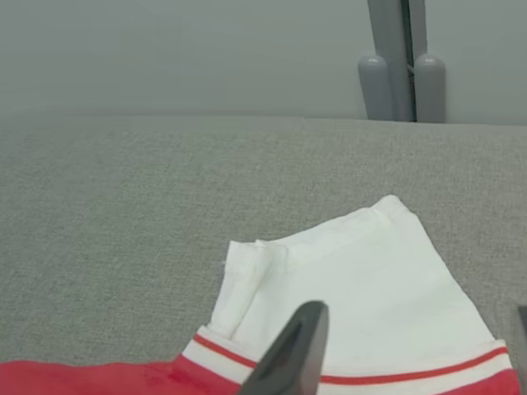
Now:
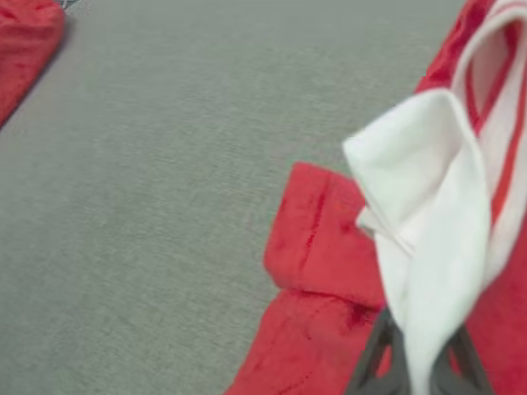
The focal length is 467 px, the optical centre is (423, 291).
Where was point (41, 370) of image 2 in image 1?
out of view
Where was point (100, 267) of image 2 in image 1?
out of view
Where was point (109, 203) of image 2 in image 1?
out of view
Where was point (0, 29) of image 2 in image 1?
out of view
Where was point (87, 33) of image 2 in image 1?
out of view
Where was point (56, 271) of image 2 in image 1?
out of view
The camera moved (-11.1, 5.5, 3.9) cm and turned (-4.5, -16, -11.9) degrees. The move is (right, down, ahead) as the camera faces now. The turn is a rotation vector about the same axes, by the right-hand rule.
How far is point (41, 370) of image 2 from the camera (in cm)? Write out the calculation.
In image 1: out of view, so can't triangulate
Depth: about 24.6 cm
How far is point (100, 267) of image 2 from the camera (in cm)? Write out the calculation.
In image 1: out of view, so can't triangulate
Depth: about 26.3 cm
